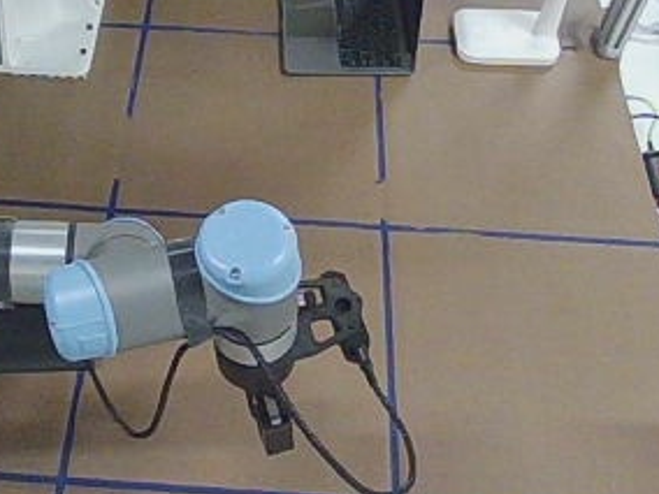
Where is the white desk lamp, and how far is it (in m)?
(532, 35), 1.442 m
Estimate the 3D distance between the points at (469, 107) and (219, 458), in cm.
70.9
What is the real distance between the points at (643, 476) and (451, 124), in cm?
58.9
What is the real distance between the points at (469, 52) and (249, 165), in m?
0.45
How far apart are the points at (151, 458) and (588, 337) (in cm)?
59.3
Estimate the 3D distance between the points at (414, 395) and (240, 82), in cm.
59.7
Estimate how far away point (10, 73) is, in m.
1.41
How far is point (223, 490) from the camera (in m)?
1.01
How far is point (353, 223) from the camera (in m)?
1.24
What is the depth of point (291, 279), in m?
0.63
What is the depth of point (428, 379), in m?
1.10
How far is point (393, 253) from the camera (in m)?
1.21
